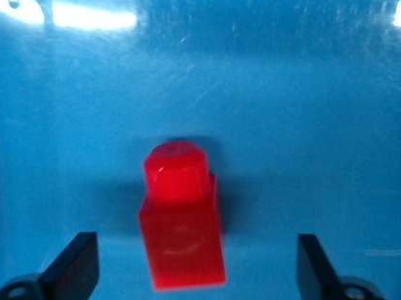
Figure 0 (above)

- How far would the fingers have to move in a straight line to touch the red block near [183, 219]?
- Close to 2.8 centimeters.
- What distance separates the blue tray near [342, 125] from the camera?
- It's roughly 16.9 centimeters from the lens.
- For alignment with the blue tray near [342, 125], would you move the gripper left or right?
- Right, I think.
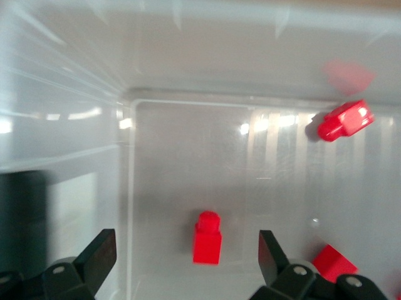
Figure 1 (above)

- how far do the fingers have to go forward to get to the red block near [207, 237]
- Approximately 10.6 centimeters.
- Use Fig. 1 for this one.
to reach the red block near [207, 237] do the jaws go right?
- Yes.
